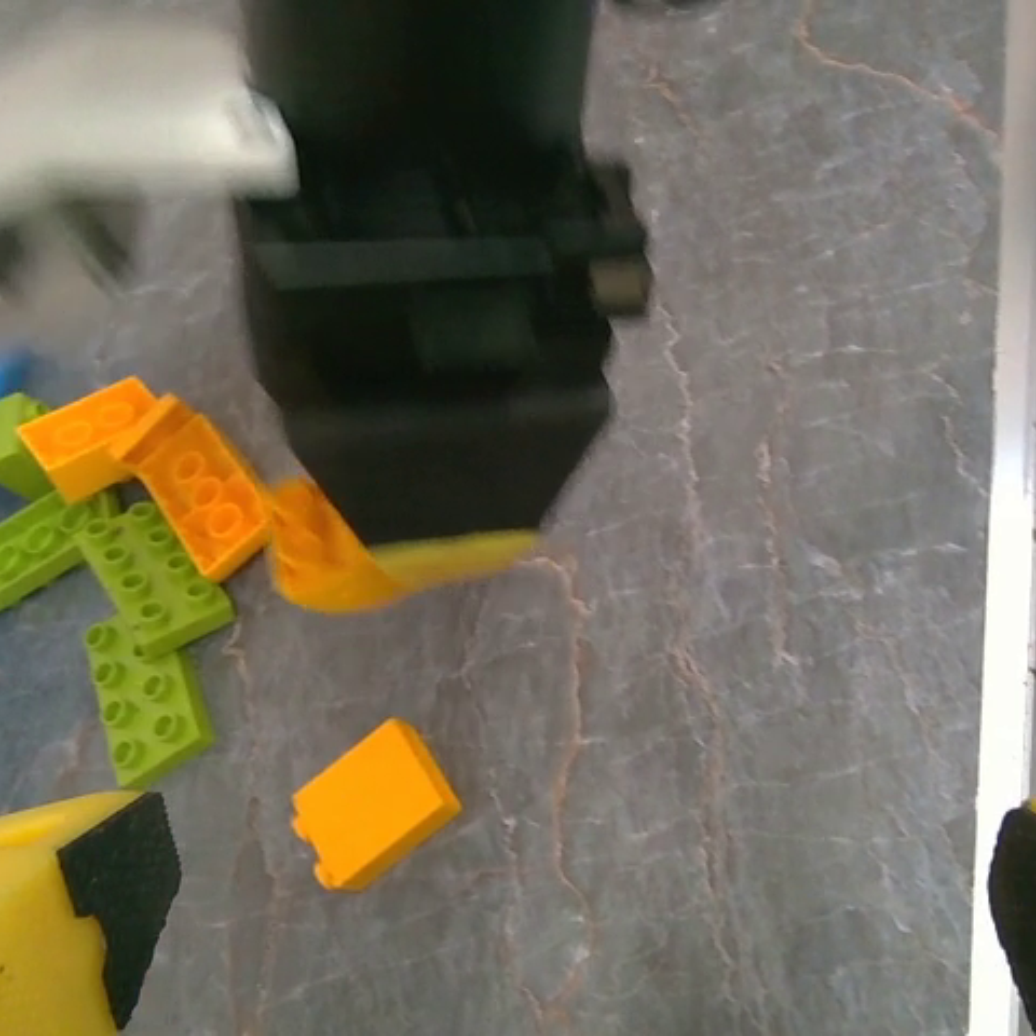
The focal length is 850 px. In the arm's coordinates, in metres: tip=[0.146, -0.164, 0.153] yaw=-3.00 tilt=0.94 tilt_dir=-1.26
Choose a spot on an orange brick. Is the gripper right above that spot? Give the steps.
Orange brick: pixel (383, 797)
Spot straight below the gripper: (719, 901)
Gap right in the picture ≈ -0.092 m
Gap up in the picture ≈ 0.028 m
Picture right, in the arm's axes = (cos(yaw), sin(yaw)) = (cos(-3.00), sin(-3.00)) = (-0.990, -0.141)
Picture up, in the arm's axes = (-sin(yaw), cos(yaw)) = (0.141, -0.990)
Move = gap right × picture right + gap up × picture up = -0.092 × (-0.990, -0.141) + 0.028 × (0.141, -0.990) = (0.095, -0.015) m
Target = tip + move = (0.146, -0.164) + (0.095, -0.015) = (0.241, -0.179) m
Length of the move = √(0.095² + (-0.015)²) = 0.096 m
Lined up (within 0.02 m)? 0.096 ≥ 0.02, so no
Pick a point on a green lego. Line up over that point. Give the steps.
Green lego: pixel (154, 711)
Spot straight below the gripper: (719, 901)
Gap right in the picture ≈ -0.183 m
Gap up in the picture ≈ 0.061 m
Picture right, in the arm's axes = (cos(yaw), sin(yaw)) = (cos(-3.00), sin(-3.00)) = (-0.990, -0.141)
Picture up, in the arm's axes = (-sin(yaw), cos(yaw)) = (0.141, -0.990)
Move = gap right × picture right + gap up × picture up = -0.183 × (-0.990, -0.141) + 0.061 × (0.141, -0.990) = (0.190, -0.035) m
Target = tip + move = (0.146, -0.164) + (0.190, -0.035) = (0.336, -0.199) m
Length of the move = √(0.190² + (-0.035)²) = 0.193 m
Lined up to begin with (within 0.02 m)? 0.193 ≥ 0.02, so no
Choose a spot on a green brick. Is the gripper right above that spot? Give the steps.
Green brick: pixel (29, 549)
Spot straight below the gripper: (719, 901)
Gap right in the picture ≈ -0.255 m
Gap up in the picture ≈ 0.128 m
Picture right, in the arm's axes = (cos(yaw), sin(yaw)) = (cos(-3.00), sin(-3.00)) = (-0.990, -0.141)
Picture up, in the arm's axes = (-sin(yaw), cos(yaw)) = (0.141, -0.990)
Move = gap right × picture right + gap up × picture up = -0.255 × (-0.990, -0.141) + 0.128 × (0.141, -0.990) = (0.270, -0.091) m
Target = tip + move = (0.146, -0.164) + (0.270, -0.091) = (0.416, -0.255) m
Length of the move = √(0.270² + (-0.091)²) = 0.285 m
Lined up (within 0.02 m)? 0.285 ≥ 0.02, so no
